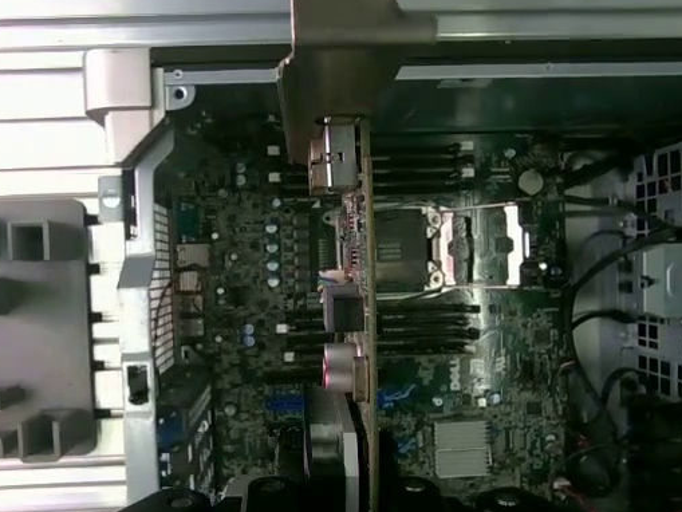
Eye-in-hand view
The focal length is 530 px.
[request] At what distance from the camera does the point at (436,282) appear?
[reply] It's 41.7 centimetres away.
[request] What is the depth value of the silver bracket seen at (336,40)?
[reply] Somewhere near 9.7 centimetres.
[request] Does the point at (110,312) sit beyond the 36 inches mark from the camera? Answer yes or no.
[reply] No
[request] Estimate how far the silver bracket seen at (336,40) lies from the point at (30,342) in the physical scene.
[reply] Best guess: 41.4 centimetres.
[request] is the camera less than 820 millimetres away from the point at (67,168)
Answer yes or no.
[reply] Yes
